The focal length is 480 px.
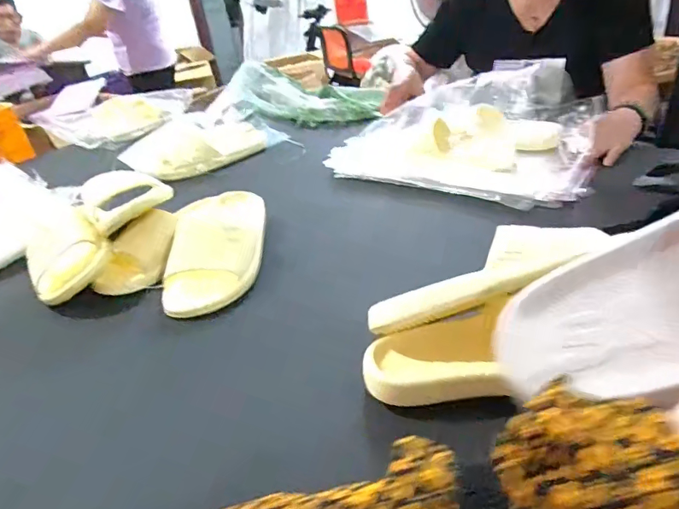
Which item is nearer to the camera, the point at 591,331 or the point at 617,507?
the point at 617,507

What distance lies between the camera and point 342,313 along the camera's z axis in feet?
1.947

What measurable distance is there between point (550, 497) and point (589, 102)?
0.862 m

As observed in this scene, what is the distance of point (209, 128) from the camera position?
1.042 m

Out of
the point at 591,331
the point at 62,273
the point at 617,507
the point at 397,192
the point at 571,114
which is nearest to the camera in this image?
the point at 617,507

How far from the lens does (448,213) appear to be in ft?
2.235

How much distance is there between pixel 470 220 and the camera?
2.195ft

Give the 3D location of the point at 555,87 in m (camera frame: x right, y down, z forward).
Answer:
(0.494, -0.381, 1.085)

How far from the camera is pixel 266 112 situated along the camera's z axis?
3.857 feet

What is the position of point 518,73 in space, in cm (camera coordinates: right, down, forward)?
(30.5, -30.9, 81.2)

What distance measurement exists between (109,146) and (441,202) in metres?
0.912

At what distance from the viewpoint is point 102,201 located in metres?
0.651

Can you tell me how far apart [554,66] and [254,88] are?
0.713 meters

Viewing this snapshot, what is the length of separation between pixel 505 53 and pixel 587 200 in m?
0.624

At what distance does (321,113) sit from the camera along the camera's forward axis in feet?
4.000

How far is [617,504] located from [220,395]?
0.424m

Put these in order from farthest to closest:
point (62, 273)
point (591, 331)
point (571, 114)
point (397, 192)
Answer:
point (571, 114), point (397, 192), point (62, 273), point (591, 331)

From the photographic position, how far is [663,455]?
0.162m

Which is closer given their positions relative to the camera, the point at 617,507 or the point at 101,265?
the point at 617,507

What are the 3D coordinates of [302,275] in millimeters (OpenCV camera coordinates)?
(-46, 27, 613)

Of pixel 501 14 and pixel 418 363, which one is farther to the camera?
pixel 501 14

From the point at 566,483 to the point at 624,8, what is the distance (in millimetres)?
1149

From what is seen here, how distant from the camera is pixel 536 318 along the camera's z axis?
0.291m
